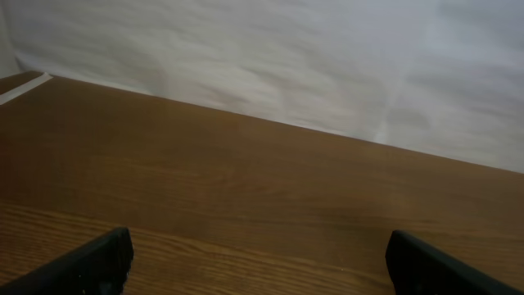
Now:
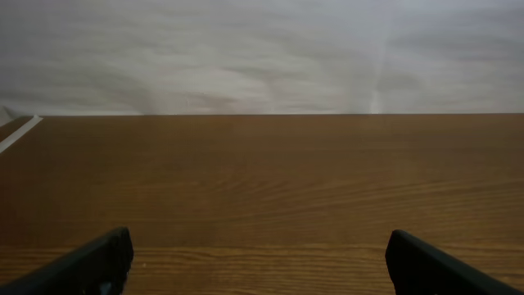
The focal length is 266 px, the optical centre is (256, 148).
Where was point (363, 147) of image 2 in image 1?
[363, 174]
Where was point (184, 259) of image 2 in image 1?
[173, 248]
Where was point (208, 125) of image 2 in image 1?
[216, 120]
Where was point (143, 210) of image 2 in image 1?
[139, 190]
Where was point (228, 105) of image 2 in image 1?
[239, 104]
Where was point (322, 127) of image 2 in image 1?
[327, 145]
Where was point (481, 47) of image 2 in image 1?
[492, 101]
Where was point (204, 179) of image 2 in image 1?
[204, 172]
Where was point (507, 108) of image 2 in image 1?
[503, 165]
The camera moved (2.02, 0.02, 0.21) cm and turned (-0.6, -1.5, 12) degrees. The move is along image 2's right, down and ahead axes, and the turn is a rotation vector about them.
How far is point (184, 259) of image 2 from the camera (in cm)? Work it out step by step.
Match in image 1: (173, 248)
Lens distortion: small
With the camera's turn undone = (173, 248) rotated by (0.6, 1.5, -12) degrees = (203, 258)
Parallax in x = 203 - 184 = 19 px
Pixels from centre = 203 - 256 = -53 px
Depth = (focal length * move right - pixels from centre * move ahead) / parallax = (266 * 2.02 - (-53) * 0.21) / 19 = (537.32 - (-11.13)) / 19 = 548.45 / 19 = 28.9 cm
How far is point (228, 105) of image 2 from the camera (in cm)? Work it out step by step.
Match in image 1: (239, 104)
Lens distortion: small
With the camera's turn undone = (239, 104) rotated by (0.6, 1.5, -12) degrees = (237, 105)
Parallax in x = 237 - 228 = 9 px, too small to triangulate
Depth: about 62.9 cm
